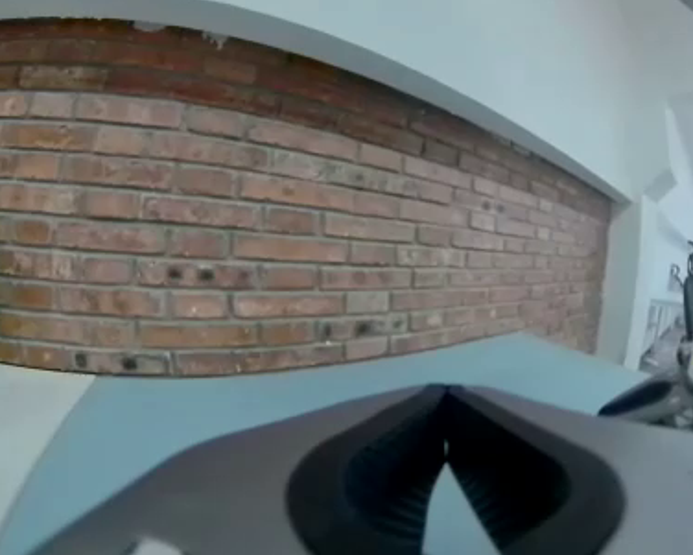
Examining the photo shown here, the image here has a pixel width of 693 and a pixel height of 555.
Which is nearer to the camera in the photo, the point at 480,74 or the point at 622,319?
the point at 480,74

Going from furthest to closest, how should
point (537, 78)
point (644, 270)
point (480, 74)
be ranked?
1. point (644, 270)
2. point (537, 78)
3. point (480, 74)

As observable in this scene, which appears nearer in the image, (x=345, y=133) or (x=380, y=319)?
(x=345, y=133)

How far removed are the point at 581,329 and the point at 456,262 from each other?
1.000 meters

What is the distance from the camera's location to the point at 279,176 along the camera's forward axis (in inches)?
21.63

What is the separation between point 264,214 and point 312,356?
1.029 feet

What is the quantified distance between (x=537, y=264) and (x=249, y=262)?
3.051 feet

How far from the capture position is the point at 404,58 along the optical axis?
1.445 ft

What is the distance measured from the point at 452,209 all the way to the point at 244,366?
2.037 feet

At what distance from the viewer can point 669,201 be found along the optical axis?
4.748ft

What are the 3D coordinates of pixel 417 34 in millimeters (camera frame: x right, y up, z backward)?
(109, 491, -435)

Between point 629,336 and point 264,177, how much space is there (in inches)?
72.40

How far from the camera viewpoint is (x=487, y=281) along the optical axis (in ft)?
2.555

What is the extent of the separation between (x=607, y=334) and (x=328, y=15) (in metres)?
1.889

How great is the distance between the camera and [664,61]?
62.4cm

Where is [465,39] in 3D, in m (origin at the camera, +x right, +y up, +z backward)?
(0.232, 0.546, -0.466)

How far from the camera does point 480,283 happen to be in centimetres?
76.9

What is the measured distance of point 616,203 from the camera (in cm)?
104.8

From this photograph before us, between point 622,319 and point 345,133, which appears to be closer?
point 345,133

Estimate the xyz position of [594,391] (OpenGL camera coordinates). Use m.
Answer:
(0.513, -0.271, -0.430)

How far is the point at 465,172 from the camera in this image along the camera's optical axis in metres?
0.689

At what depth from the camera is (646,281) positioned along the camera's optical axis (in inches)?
40.00

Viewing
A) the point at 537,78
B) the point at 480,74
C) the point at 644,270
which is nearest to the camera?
the point at 480,74
